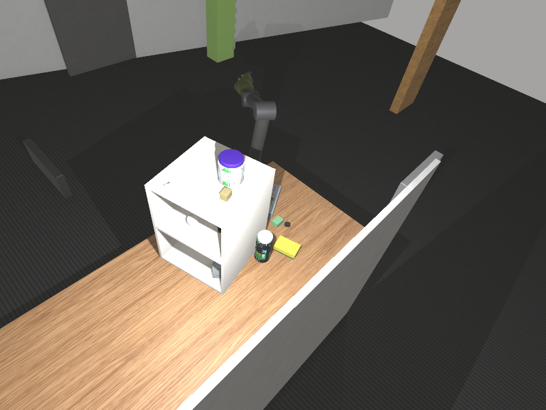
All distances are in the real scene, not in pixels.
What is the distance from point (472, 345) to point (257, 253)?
5.097ft

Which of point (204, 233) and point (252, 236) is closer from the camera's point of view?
point (204, 233)

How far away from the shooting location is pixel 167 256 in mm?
1395

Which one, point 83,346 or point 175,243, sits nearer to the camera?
point 83,346

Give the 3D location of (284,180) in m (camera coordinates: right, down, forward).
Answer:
(0.061, -0.126, 1.781)

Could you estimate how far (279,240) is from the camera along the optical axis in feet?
4.88

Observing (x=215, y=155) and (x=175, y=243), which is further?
(x=175, y=243)

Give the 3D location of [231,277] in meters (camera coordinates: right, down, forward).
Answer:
(-0.157, 0.270, 1.315)

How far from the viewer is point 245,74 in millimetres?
1717

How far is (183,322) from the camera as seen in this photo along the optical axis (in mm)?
1237

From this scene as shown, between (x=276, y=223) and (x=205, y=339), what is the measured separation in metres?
0.58

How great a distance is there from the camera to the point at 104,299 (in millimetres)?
1259

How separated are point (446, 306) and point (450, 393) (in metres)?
0.53

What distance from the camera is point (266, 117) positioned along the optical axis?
130.8 cm

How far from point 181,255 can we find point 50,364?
1.774ft

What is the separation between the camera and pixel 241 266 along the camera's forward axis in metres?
1.39

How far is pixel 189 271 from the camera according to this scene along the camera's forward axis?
1362 mm

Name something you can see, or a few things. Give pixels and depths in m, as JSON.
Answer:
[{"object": "box", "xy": [274, 199], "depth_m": 1.628}, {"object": "jar", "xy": [231, 168], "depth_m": 1.070}, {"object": "block", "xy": [225, 194], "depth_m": 1.077}]
